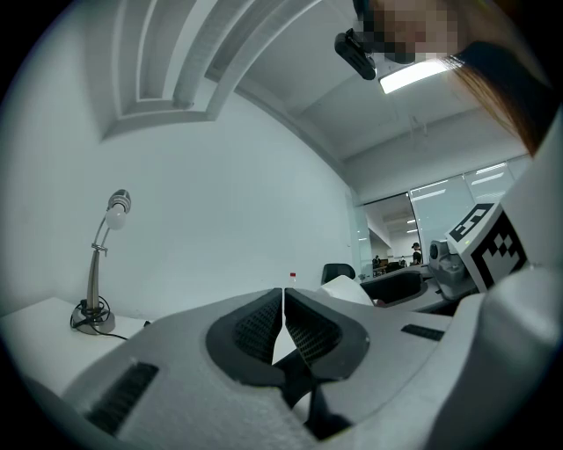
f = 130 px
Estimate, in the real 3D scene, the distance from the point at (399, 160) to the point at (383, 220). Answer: 3.81 metres
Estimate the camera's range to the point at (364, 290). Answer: 0.17 metres
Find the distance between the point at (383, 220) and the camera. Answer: 4.95 metres
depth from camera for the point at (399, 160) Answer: 1.95 metres
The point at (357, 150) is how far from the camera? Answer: 2.44 metres
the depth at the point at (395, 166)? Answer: 2.01 metres
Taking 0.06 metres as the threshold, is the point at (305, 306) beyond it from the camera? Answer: Yep
